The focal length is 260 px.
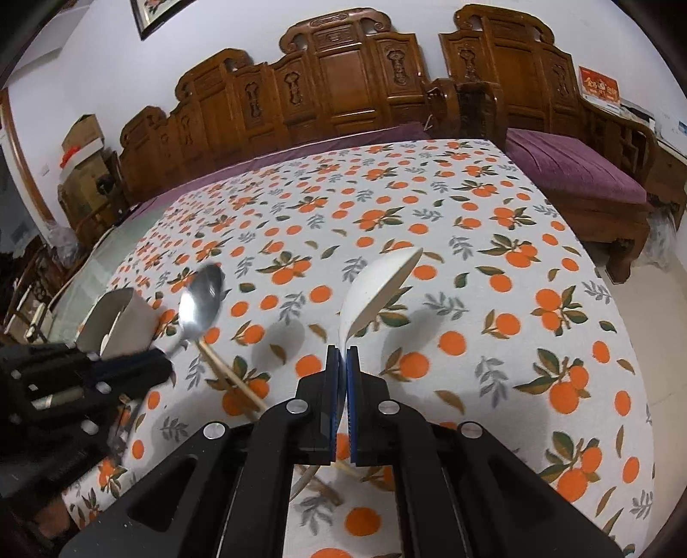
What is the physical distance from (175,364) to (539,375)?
0.322 meters

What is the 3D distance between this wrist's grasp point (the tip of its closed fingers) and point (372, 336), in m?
0.075

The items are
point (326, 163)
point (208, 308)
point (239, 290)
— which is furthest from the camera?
point (326, 163)

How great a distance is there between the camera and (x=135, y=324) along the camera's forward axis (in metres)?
0.235

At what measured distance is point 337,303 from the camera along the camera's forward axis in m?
0.233

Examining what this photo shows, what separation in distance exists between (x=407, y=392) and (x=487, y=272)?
0.434 feet

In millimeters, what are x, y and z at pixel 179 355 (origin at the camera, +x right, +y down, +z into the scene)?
(-170, 69, 233)

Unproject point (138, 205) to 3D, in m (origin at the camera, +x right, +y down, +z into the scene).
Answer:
(-1.470, -0.606, 1.417)

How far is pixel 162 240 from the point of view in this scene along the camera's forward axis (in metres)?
0.466

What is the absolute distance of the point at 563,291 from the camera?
0.581ft

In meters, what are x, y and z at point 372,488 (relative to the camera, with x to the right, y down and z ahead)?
(0.018, 0.119, 0.125)

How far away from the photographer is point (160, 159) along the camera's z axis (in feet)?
4.148

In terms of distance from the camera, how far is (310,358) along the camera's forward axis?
0.200 metres

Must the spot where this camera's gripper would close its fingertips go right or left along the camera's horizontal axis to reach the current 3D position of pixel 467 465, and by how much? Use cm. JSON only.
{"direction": "right", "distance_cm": 3.2}

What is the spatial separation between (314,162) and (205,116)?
113.1 cm

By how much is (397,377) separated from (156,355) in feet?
0.521

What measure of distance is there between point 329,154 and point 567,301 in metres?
0.528

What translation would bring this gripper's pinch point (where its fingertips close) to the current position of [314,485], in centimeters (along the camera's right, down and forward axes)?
(-1.8, 8.6, 0.3)

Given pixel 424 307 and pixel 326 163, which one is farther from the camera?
pixel 326 163

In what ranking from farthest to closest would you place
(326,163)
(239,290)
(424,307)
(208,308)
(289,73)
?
(289,73) → (326,163) → (239,290) → (424,307) → (208,308)

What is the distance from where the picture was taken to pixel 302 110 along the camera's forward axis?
1.013m

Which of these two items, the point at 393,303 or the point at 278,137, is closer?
the point at 393,303

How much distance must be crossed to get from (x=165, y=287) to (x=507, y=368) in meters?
0.421

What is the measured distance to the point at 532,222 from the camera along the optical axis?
0.809 ft

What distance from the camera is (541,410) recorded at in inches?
4.90

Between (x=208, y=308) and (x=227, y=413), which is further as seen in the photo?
(x=227, y=413)

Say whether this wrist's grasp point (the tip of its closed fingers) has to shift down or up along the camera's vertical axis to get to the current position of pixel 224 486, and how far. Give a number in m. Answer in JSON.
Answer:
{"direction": "down", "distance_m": 0.017}
